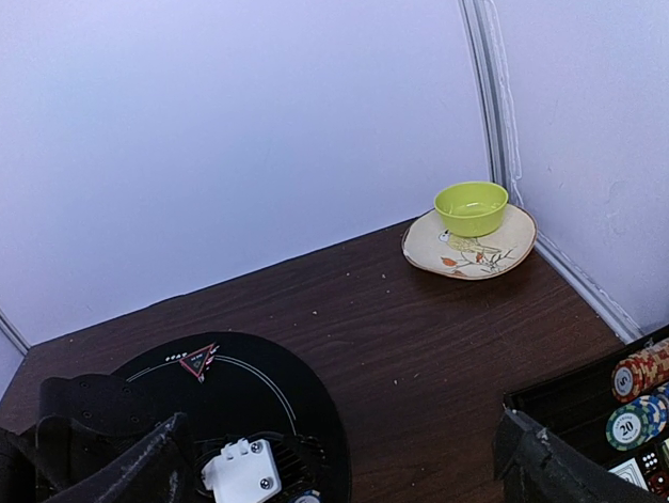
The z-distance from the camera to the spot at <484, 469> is 25.7 cm.
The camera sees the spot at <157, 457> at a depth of 7.2 cm.
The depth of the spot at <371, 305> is 48.1 cm.
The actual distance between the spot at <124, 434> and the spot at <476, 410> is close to 29.9 cm.
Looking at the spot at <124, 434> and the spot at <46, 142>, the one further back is the spot at <46, 142>.
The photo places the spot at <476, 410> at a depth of 30.9 cm.
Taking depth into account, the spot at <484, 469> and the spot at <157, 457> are 28.9 cm apart.
